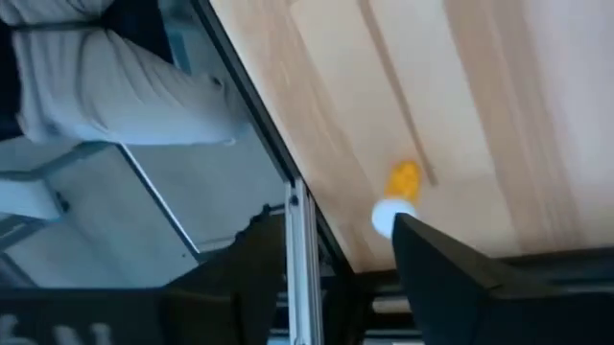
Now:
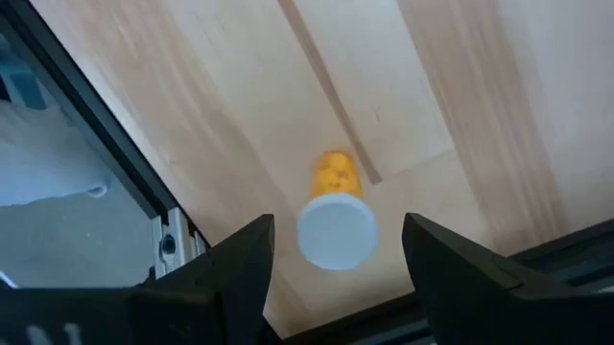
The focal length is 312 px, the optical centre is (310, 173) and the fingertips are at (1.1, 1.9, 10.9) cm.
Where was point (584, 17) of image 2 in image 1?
out of view
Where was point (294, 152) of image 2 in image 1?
[380, 157]
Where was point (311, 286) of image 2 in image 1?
[379, 243]
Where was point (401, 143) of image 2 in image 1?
[455, 163]
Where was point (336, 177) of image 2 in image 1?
[405, 180]
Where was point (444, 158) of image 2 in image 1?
[486, 179]
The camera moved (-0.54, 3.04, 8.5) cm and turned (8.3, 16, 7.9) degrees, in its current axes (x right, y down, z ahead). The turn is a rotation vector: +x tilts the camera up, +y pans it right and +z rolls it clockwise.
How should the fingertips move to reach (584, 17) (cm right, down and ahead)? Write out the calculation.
Match in image 1: out of view, so can't triangulate
Estimated depth ~ 12.4 cm
Right of the camera = (x - centre x) * depth / focal length = (584 - 310) * 12.4 / 312 = 10.9 cm
Down from the camera = (y - centre y) * depth / focal length = (17 - 173) * 12.4 / 312 = -6.2 cm
From the fingertips = (right, down, depth) - fingertips = (10.9, -6.2, 12.4) - (1.1, 1.9, 10.9) = (9.8, -8.1, 1.5) cm
Would closing now pinch that exact spot? no
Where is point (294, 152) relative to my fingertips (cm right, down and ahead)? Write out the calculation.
Match in image 1: (380, 157)
Lens distortion: small
Corrected for the turn = (380, 157) rotated by (-8.3, -16, -7.9) degrees = (292, 199)
Disparity in y = 199 - 152 = 47 px
Pixels from centre = 199 - 173 = 26 px
Depth = (focal length * move down - pixels from centre * move ahead) / disparity = (312 * 3.04 - 26 * 8.5) / 47 = (948.48 - 221) / 47 = 727.48 / 47 = 15.5 cm
Right of the camera = (x - centre x) * depth / focal length = (294 - 310) * 15.5 / 312 = -0.8 cm
Down from the camera = (y - centre y) * depth / focal length = (152 - 173) * 15.5 / 312 = -1.0 cm
From the fingertips = (right, down, depth) - fingertips = (-0.8, -1.0, 15.5) - (1.1, 1.9, 10.9) = (-1.9, -2.9, 4.6) cm
Would closing now pinch that exact spot? no
